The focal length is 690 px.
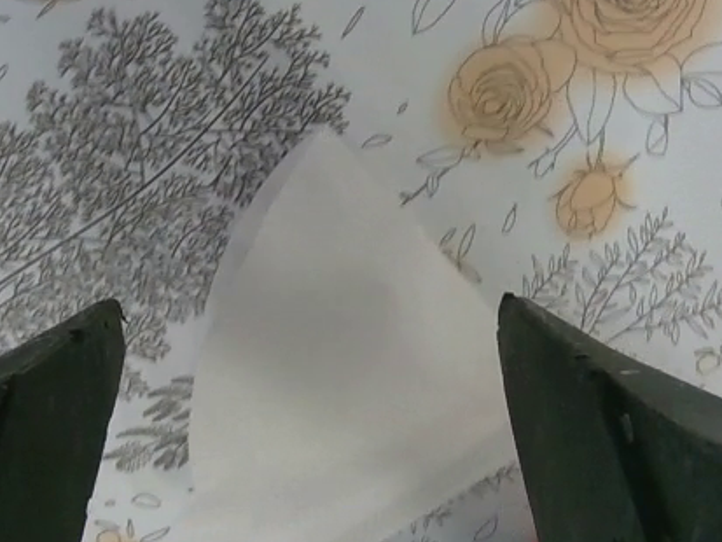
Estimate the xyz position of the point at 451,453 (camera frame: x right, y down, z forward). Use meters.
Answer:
(0.028, 0.057, 0.222)

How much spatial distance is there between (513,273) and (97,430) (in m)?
0.121

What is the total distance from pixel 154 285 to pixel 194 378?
0.032 m

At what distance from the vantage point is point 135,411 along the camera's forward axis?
0.213m

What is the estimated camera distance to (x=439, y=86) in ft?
0.590

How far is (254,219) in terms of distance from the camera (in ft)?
0.628

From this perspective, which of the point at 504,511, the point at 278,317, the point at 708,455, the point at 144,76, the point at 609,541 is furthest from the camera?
the point at 504,511

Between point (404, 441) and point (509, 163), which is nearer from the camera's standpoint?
point (509, 163)

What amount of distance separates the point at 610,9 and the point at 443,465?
14.3cm

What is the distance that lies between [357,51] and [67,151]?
0.275 feet

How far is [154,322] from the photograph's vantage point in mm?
202

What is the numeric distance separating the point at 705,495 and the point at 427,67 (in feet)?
0.426

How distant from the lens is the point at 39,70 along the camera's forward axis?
174 millimetres

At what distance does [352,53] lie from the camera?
17.6 centimetres

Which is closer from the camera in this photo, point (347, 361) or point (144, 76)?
point (144, 76)

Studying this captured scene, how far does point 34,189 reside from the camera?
0.609 ft

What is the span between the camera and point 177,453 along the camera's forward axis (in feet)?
0.718

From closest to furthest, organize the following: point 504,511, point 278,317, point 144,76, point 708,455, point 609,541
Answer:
1. point 708,455
2. point 609,541
3. point 144,76
4. point 278,317
5. point 504,511

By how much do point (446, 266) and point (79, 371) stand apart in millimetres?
110

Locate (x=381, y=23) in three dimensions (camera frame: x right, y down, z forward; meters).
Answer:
(0.005, -0.064, 0.173)

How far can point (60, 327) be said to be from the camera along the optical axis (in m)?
0.125

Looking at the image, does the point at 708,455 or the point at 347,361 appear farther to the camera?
the point at 347,361

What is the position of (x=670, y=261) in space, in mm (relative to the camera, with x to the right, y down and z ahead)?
(88, -3, 201)
